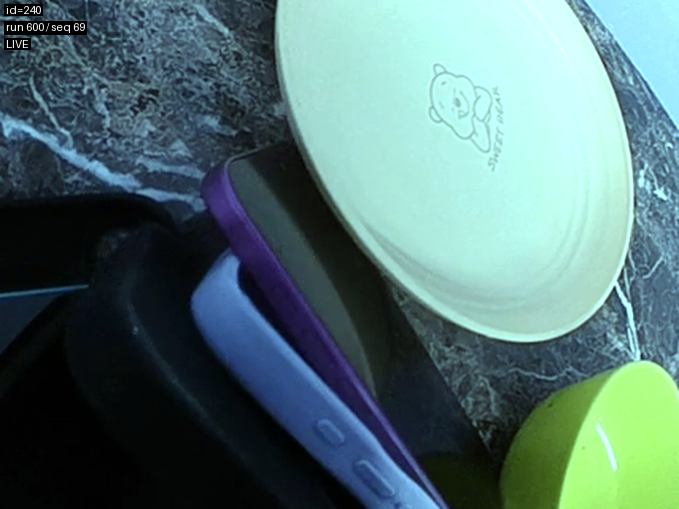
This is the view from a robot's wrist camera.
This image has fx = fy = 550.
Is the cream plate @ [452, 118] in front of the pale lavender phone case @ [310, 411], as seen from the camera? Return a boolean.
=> False
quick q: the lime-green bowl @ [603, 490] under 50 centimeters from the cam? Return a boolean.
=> True
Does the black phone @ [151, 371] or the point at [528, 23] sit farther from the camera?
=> The point at [528, 23].
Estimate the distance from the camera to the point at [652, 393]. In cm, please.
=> 20.7 centimeters.
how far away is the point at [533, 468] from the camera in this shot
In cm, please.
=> 17.8 centimeters.
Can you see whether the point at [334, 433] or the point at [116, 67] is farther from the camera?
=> The point at [116, 67].
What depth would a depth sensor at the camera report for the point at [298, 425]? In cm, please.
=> 8.7 centimeters.
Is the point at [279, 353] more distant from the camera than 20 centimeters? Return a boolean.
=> False
